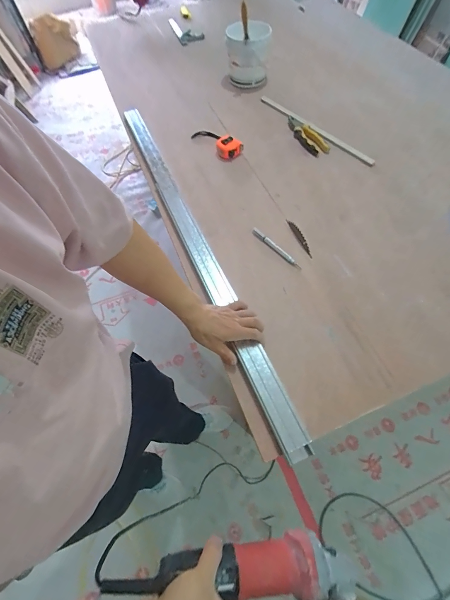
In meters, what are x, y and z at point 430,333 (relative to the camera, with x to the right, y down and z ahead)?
(0.417, 0.068, 0.596)

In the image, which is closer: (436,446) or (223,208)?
(223,208)

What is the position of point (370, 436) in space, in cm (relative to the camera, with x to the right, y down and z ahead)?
(58.4, 55.0, 117.8)

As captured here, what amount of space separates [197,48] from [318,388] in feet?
4.73

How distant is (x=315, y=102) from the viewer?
1.11 metres

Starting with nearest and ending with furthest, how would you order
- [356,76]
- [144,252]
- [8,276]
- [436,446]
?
[8,276] < [144,252] < [356,76] < [436,446]

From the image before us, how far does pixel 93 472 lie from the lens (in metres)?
0.37

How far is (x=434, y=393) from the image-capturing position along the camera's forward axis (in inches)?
48.54

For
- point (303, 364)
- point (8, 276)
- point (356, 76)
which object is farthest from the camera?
point (356, 76)

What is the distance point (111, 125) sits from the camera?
7.008 feet

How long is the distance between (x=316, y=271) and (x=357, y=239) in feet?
0.47

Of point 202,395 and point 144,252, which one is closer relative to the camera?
point 144,252

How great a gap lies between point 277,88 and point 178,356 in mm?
1235

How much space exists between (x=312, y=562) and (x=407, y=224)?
72.5 cm

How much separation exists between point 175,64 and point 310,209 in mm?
968

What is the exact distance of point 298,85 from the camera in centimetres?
114.7

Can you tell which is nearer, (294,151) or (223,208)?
(223,208)

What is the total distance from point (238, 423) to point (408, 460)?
672 millimetres

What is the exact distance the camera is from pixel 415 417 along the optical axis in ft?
3.96

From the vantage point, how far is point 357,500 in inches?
42.34

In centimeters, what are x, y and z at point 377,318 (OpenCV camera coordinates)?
(32.4, 4.0, 62.1)

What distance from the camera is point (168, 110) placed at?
1062 millimetres

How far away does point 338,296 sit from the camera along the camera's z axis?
2.128ft
